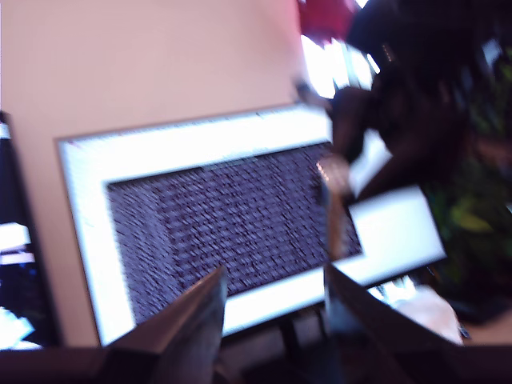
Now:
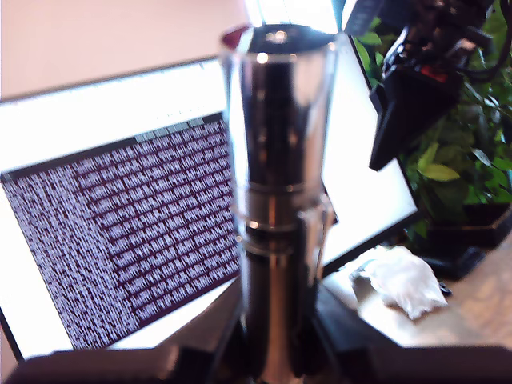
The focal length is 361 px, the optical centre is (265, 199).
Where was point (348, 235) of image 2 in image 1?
[371, 267]
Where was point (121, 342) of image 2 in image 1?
hidden
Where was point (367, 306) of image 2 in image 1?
hidden
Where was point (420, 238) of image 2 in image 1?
[453, 286]
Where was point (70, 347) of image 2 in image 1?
[131, 318]
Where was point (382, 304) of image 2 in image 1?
hidden
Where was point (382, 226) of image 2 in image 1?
[405, 263]
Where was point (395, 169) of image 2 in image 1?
[425, 214]
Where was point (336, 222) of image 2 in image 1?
[361, 253]
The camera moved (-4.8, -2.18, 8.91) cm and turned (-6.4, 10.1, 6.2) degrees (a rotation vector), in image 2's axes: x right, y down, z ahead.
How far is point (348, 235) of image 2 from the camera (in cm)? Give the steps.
Match in image 1: (371, 267)
Lens distortion: small
Corrected for the turn = (371, 267) rotated by (6.4, -10.1, -6.2) degrees = (308, 216)
Parallax in x = 308 - 348 = -40 px
Pixels from centre = 308 - 265 = 43 px
Depth = (focal length × move right - pixels from centre × move ahead) / parallax = (361 × (-4.8) - 43 × 8.91) / (-40) = (-1732.8 - 383.13) / (-40) = -2115.93 / (-40) = 52.9 cm
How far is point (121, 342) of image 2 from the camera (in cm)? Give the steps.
Match in image 1: hidden, so can't triangulate
Depth by eye ≈ 37.8 cm
